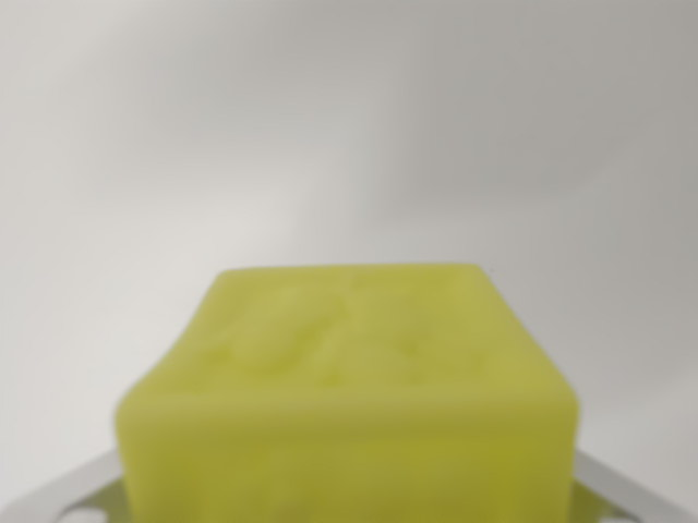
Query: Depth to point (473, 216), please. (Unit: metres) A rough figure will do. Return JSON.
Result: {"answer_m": 0.20}
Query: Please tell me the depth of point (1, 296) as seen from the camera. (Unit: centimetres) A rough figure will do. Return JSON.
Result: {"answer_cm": 21}
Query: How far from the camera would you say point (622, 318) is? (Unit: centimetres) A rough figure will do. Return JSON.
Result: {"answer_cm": 21}
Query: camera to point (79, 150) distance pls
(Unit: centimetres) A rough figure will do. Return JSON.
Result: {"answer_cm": 19}
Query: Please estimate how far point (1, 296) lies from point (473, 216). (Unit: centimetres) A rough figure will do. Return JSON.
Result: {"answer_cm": 18}
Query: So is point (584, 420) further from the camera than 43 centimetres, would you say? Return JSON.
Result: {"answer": false}
